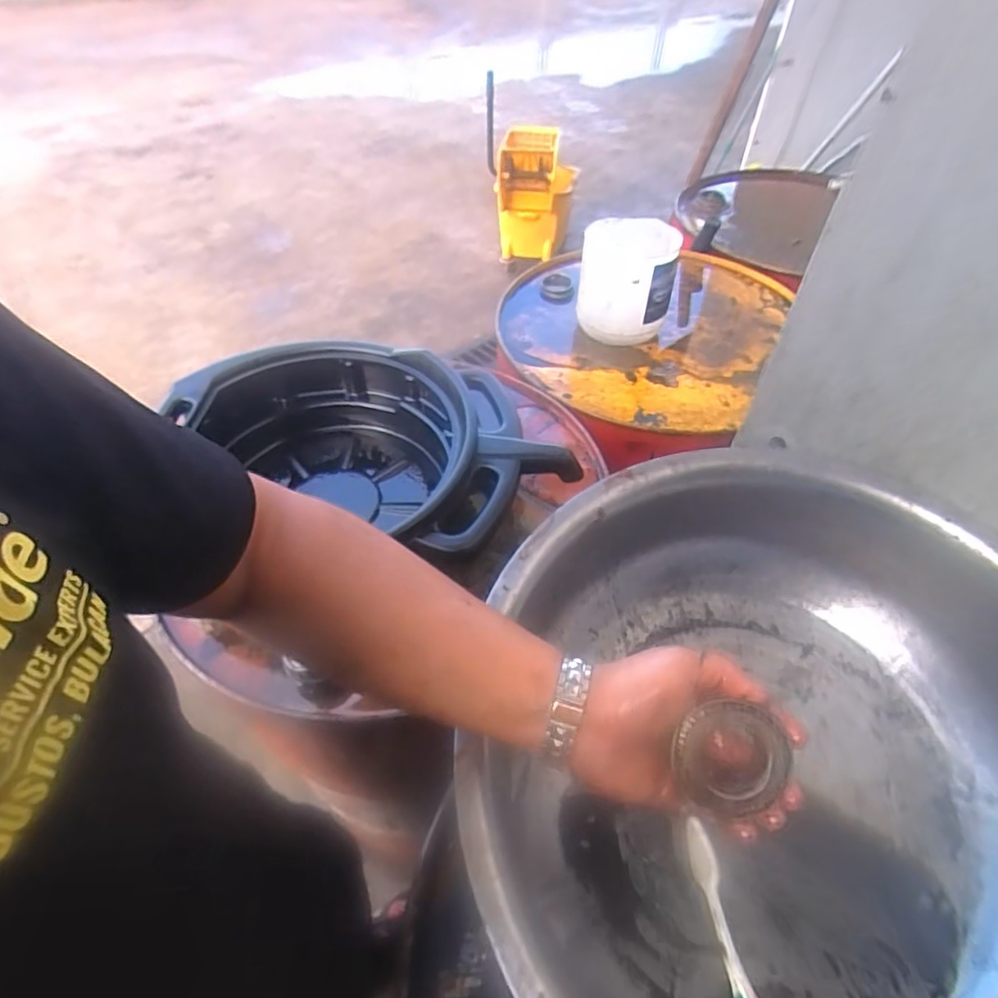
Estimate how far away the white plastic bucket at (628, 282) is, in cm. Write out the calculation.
Edge pixels: (628, 217), (628, 346)
Real size ≈ 21.4 cm
Size in the image = 346 − 217 = 129 px
Focal length ≈ 570 px
Distance from the camera = focal length × real size ÷ size in the image = 570 × 21.4 ÷ 129 = 94.6 cm
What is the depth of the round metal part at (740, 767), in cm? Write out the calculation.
Edge pixels: (672, 759), (793, 759)
Real size ≈ 7.5 cm
Size in the image = 793 − 672 = 121 px
Distance from the camera = focal length × real size ÷ size in the image = 570 × 7.5 ÷ 121 = 35.3 cm
